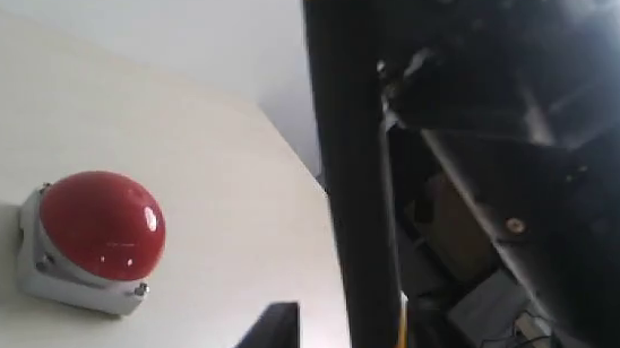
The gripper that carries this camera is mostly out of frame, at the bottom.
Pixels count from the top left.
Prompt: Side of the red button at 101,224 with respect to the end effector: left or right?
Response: Left

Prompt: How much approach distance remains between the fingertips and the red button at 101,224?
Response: Roughly 0.244 m

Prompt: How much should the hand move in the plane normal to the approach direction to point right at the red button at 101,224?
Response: Left by 0.167 m, down by 0.080 m

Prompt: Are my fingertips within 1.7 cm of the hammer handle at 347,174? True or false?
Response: False

